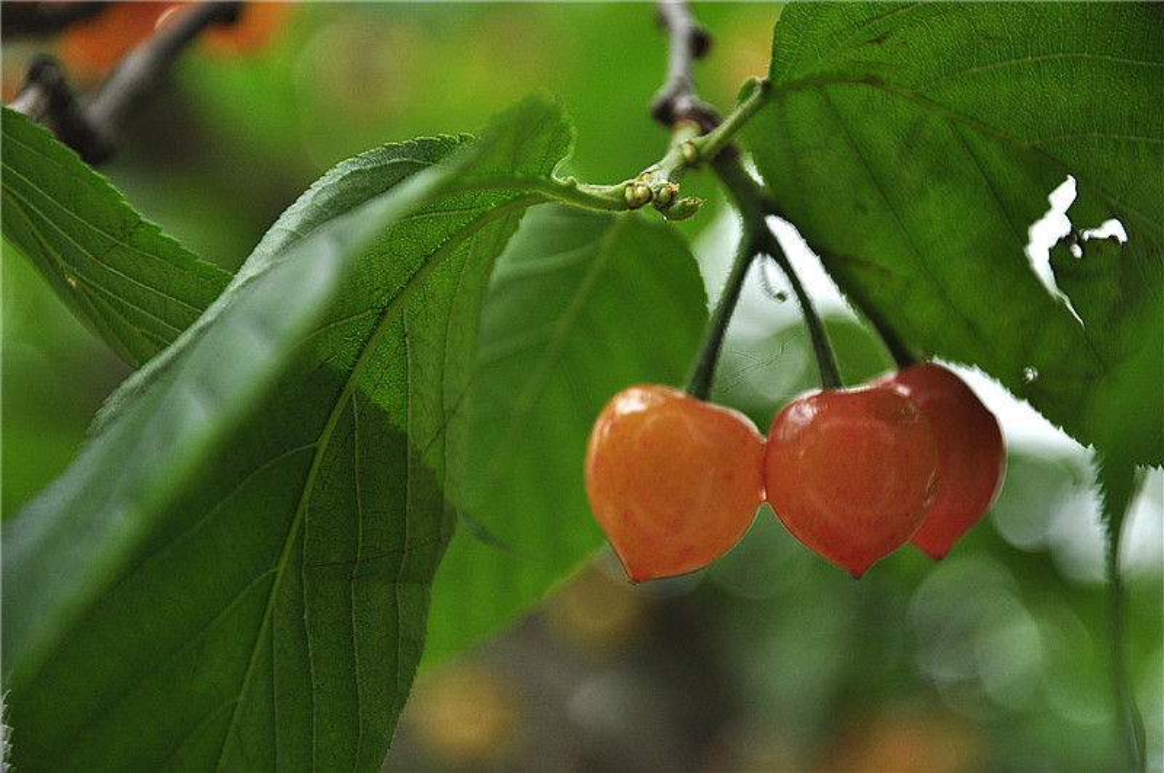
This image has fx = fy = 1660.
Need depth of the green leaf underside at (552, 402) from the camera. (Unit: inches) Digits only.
8.7
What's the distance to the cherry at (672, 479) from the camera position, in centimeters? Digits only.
15.4
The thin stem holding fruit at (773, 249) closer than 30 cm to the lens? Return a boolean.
true
